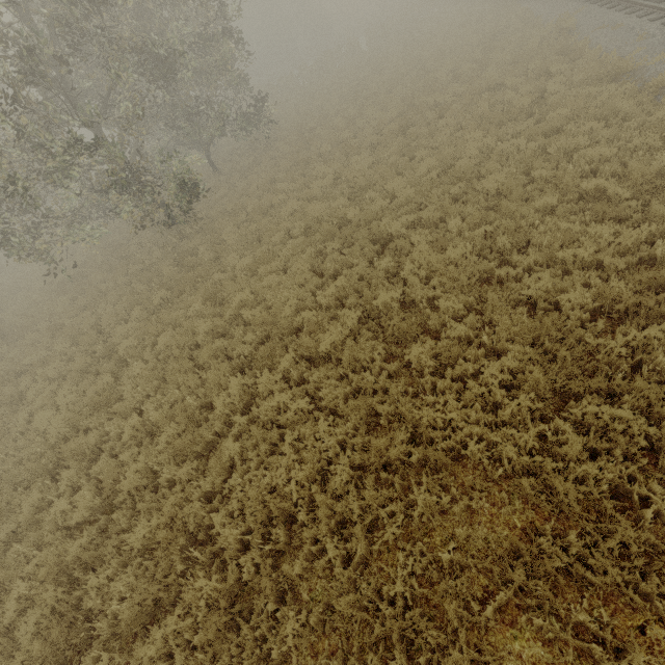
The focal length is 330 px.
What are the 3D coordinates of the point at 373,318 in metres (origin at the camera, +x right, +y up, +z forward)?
(0.97, 0.33, 7.89)

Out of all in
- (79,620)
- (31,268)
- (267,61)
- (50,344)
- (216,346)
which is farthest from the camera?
(267,61)

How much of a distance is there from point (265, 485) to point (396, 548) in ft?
7.48

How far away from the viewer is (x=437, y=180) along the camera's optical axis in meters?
10.2

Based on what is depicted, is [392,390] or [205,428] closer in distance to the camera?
[392,390]

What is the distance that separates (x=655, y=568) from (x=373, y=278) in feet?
21.6

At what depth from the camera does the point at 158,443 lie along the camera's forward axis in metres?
7.28

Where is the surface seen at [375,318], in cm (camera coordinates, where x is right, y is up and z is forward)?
(100, 32, 770)

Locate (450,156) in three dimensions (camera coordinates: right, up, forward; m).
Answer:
(4.00, 5.97, 11.27)

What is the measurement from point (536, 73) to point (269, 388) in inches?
646

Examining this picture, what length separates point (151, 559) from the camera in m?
5.80

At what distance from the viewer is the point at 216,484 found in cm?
598

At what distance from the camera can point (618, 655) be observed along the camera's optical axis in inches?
132

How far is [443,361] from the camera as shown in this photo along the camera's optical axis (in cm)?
588

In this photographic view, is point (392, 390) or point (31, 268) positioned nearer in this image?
point (392, 390)

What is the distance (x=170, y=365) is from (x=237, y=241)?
564 cm

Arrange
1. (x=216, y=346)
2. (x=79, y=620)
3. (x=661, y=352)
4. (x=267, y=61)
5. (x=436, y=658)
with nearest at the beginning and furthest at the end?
(x=436, y=658), (x=661, y=352), (x=79, y=620), (x=216, y=346), (x=267, y=61)

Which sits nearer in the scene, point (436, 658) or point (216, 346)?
point (436, 658)

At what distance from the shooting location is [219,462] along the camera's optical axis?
604 centimetres

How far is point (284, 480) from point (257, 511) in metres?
0.60

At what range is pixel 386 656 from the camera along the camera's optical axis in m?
3.80

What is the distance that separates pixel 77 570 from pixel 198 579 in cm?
286

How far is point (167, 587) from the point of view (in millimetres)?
4965
